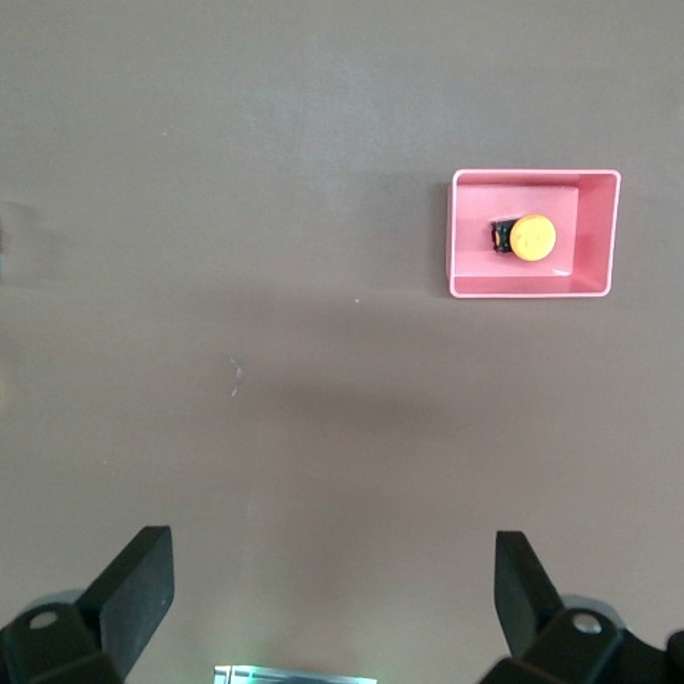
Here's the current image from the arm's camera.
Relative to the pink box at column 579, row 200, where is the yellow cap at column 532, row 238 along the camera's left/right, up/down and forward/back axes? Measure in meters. 0.067m to the left, 0.052m down and 0.071m back.
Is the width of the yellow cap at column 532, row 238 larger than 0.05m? No.
